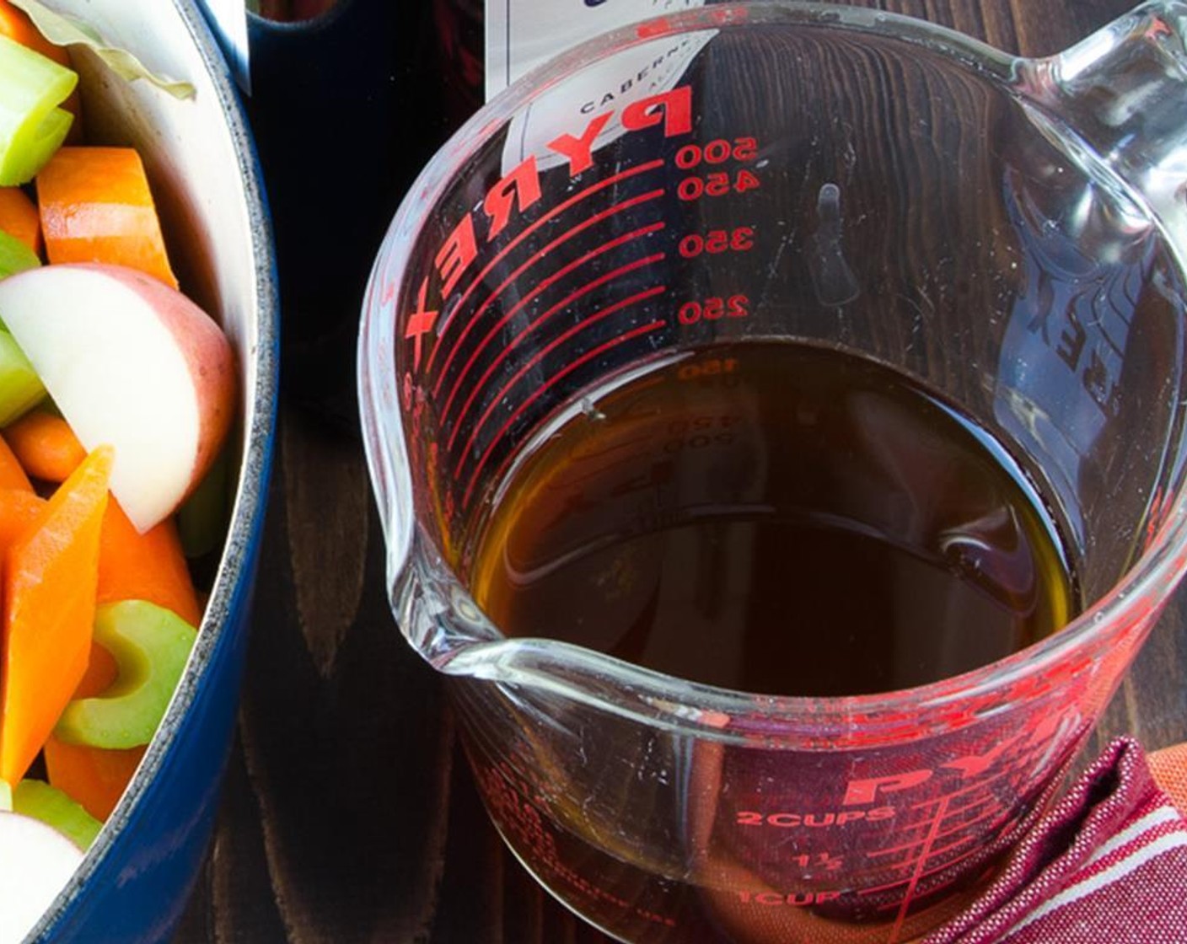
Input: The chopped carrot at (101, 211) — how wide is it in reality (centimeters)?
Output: 2.0
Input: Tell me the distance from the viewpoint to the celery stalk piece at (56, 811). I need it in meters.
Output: 0.404
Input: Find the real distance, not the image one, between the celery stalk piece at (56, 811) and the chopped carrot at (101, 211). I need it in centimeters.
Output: 9.3
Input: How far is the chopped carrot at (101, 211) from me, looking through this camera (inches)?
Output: 17.0
